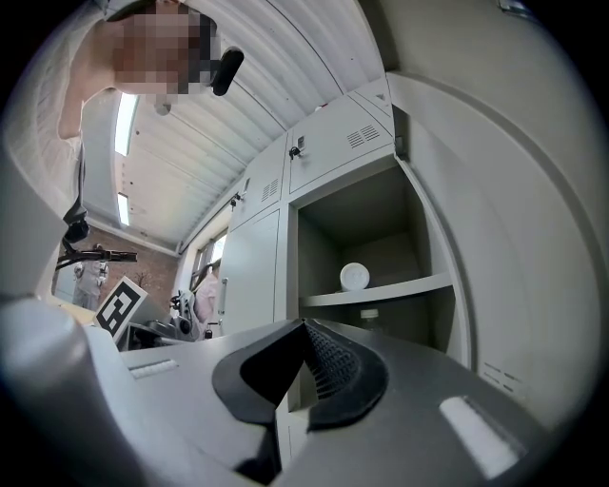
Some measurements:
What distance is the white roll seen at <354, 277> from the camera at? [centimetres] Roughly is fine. The depth is 25cm.
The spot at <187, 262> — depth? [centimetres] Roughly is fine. The depth is 292cm.
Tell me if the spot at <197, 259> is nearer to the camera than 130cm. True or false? False
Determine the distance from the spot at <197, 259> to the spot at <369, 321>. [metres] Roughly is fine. About 4.01m, straight-line.
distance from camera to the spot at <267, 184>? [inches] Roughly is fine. It's about 17in away.
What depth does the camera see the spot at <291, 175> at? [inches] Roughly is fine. The camera is 14in from the spot at <291, 175>.
